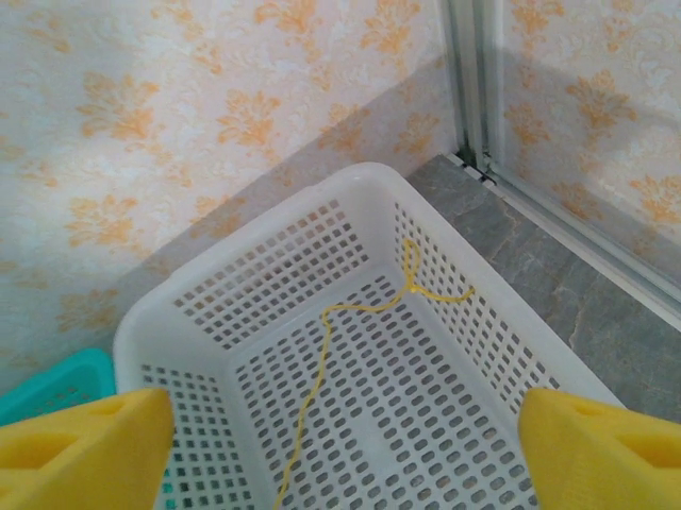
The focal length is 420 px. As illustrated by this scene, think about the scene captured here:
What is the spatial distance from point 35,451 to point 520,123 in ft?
1.466

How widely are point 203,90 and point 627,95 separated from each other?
0.308 meters

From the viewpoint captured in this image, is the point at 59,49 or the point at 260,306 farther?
the point at 260,306

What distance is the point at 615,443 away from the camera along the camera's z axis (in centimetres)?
6.7

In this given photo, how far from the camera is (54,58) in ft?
0.813

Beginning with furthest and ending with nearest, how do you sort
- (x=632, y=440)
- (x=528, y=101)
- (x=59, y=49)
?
(x=528, y=101) → (x=59, y=49) → (x=632, y=440)

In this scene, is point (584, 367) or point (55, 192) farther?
point (55, 192)

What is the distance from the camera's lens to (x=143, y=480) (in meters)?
0.082

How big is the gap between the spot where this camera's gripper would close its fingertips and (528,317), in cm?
17.9

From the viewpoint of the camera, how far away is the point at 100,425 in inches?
2.86

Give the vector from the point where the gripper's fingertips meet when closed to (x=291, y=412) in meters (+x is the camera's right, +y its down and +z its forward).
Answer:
(-0.047, 0.104, 0.264)

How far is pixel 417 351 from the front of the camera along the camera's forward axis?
0.350 metres

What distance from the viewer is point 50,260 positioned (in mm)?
324

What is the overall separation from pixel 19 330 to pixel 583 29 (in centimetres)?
50.1

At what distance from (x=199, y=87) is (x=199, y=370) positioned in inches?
9.33

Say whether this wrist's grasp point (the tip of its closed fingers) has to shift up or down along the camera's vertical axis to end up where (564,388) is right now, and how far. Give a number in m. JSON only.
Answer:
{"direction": "down", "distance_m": 0.038}

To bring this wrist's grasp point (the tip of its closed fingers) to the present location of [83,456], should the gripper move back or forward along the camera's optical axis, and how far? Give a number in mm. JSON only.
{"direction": "back", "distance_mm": 29}

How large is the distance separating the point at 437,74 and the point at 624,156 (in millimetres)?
182

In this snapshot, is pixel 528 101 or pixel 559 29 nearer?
pixel 559 29

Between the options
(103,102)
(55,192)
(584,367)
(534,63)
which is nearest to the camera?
(584,367)

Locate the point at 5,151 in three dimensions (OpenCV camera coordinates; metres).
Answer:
(-0.217, -0.064, 0.264)

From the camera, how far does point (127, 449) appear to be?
7.6 cm

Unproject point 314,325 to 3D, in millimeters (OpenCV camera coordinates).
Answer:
(-29, 70, 393)

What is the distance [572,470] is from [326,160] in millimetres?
359

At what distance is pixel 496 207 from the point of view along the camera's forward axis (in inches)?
16.03

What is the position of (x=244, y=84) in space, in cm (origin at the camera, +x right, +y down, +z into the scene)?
(-7.7, -12.8, 31.7)

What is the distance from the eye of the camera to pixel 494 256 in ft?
1.247
